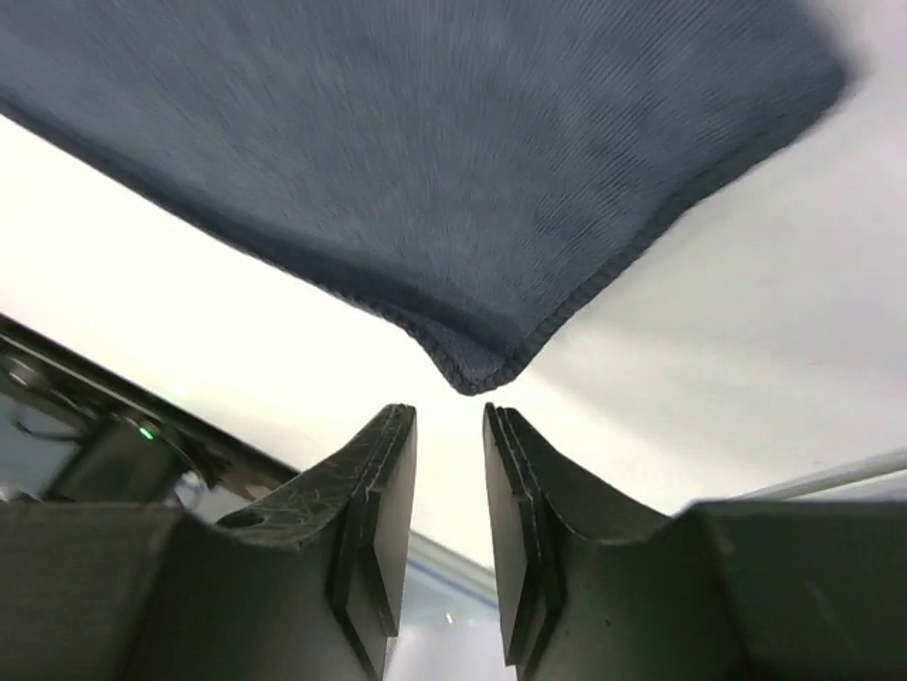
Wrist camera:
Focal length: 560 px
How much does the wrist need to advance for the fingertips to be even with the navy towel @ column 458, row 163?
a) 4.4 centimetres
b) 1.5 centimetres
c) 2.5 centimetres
a
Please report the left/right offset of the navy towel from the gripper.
Right by 0.5 centimetres.
